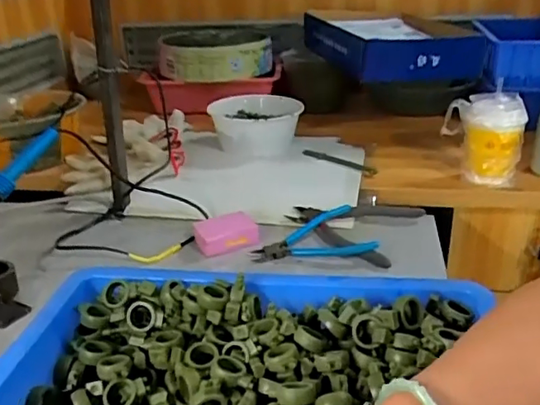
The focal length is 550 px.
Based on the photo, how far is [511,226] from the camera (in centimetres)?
82.9

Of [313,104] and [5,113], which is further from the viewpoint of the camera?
[313,104]

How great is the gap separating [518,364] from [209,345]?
23.8 cm

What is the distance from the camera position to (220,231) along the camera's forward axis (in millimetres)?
688

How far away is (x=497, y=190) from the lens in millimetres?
814

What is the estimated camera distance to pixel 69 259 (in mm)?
687

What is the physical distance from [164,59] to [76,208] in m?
0.56

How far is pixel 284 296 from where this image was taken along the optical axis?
486 mm

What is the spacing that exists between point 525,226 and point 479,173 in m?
0.11

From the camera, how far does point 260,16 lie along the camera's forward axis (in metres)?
1.53

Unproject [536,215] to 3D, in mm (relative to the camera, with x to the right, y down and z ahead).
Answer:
(394, 19, 814)

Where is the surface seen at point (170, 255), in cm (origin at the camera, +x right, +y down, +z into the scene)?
(-12.5, 6.7, 69.0)

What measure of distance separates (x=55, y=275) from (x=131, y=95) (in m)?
0.70

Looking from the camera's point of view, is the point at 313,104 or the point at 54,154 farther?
the point at 313,104

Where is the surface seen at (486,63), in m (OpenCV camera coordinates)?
(0.400, -0.257, 1.014)

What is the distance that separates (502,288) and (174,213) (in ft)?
1.74

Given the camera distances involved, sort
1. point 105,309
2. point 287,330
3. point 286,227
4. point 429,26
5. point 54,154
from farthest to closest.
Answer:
point 429,26 > point 54,154 > point 286,227 > point 105,309 > point 287,330

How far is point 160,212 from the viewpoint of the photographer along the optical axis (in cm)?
78.4

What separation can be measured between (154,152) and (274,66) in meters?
0.58

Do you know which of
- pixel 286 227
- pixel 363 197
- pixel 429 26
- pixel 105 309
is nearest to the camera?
pixel 105 309

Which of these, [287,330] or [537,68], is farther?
[537,68]

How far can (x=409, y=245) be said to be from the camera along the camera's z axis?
77.5cm

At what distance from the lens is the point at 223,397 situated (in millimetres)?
396
